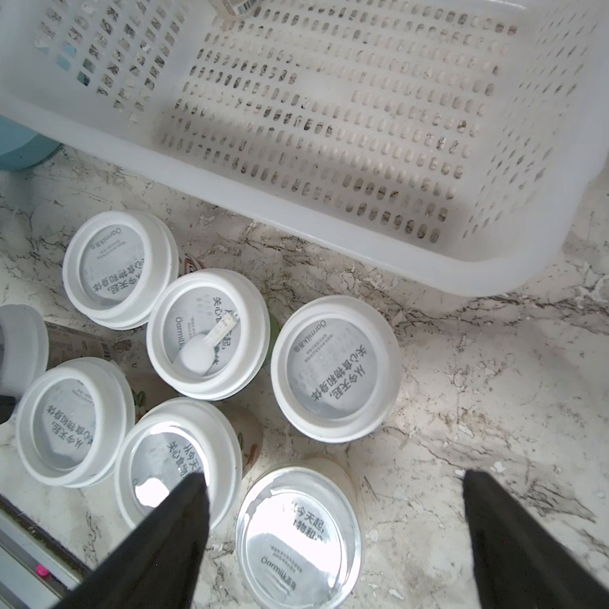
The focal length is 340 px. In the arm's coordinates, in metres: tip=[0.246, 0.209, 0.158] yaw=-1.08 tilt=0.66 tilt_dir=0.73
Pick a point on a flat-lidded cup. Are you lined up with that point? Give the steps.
Flat-lidded cup: pixel (297, 537)
Where the gripper would land if lowered vertically: (357, 440)
Offset right in the picture ≈ -0.034 m
Offset up in the picture ≈ -0.051 m
Picture right, in the arm's axes = (cos(yaw), sin(yaw)) = (cos(-1.08), sin(-1.08)) = (0.471, -0.882)
Picture up, in the arm's axes = (-sin(yaw), cos(yaw)) = (0.882, 0.471)
Move = offset right × picture right + offset up × picture up = -0.034 × (0.471, -0.882) + (-0.051) × (0.882, 0.471) = (-0.061, 0.006) m
Target = tip + move = (0.246, 0.209) + (-0.061, 0.006) = (0.185, 0.215) m
Length of the move = √((-0.061)² + 0.006²) = 0.061 m
Lined up (within 0.02 m)? 0.061 ≥ 0.02, so no
